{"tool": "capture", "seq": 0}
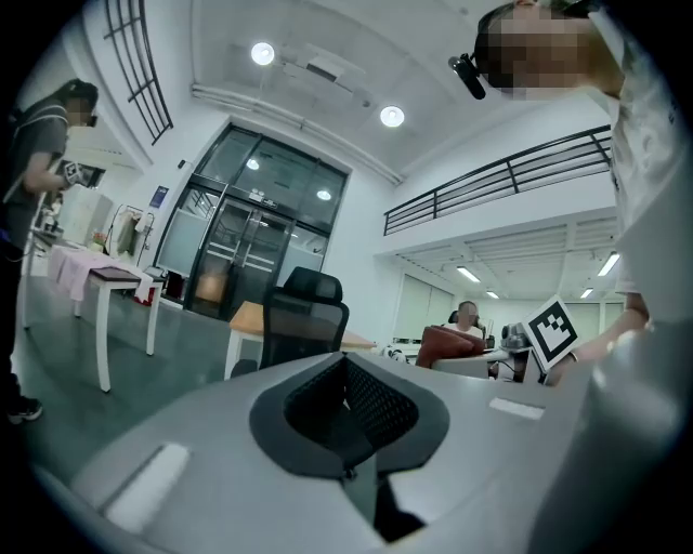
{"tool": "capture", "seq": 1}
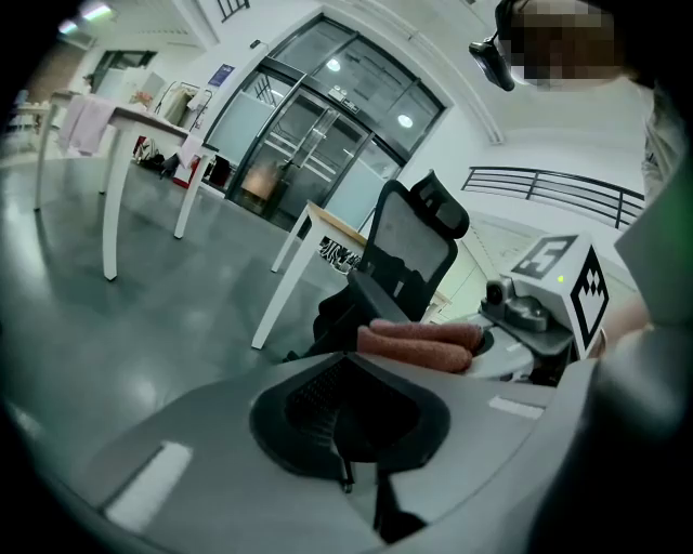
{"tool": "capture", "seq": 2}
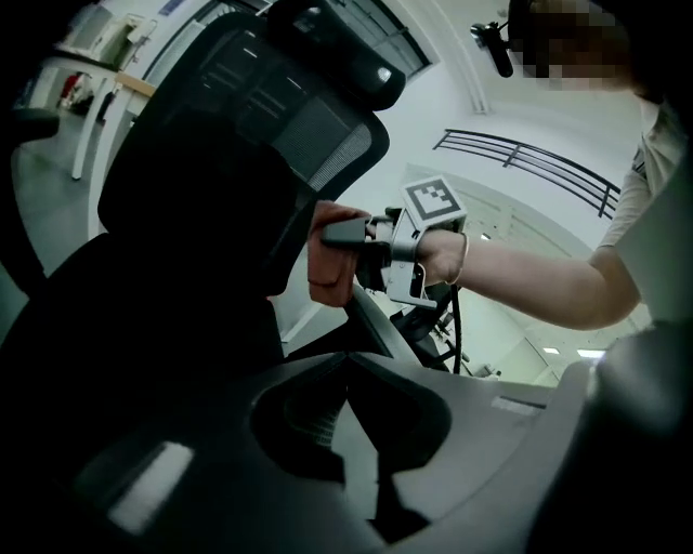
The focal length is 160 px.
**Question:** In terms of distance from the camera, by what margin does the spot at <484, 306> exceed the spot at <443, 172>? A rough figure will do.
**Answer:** About 1.9 m.

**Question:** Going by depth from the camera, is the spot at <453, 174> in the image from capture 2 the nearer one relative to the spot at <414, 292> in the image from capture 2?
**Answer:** No.

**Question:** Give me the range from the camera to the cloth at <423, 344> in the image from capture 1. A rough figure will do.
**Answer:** It's 0.1 m away.

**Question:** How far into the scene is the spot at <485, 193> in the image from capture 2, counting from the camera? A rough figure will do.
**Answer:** Somewhere near 1.7 m.

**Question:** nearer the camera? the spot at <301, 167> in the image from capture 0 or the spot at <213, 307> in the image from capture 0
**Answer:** Closer: the spot at <213, 307> in the image from capture 0

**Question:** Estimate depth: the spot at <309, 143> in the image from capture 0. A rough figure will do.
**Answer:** It's about 3.2 m away.

